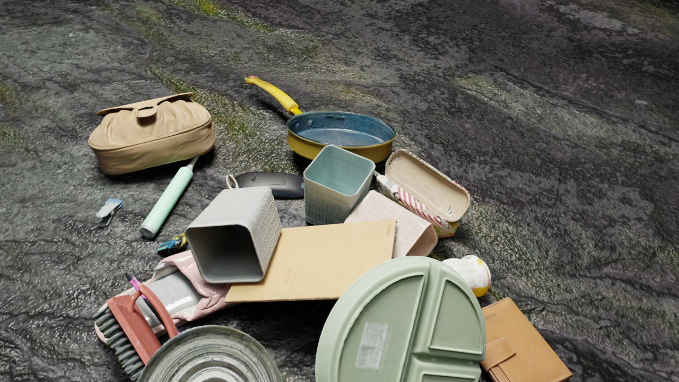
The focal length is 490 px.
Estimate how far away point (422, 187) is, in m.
0.750
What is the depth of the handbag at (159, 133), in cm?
85.6
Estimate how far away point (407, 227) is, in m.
0.690
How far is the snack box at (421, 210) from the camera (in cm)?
83.6
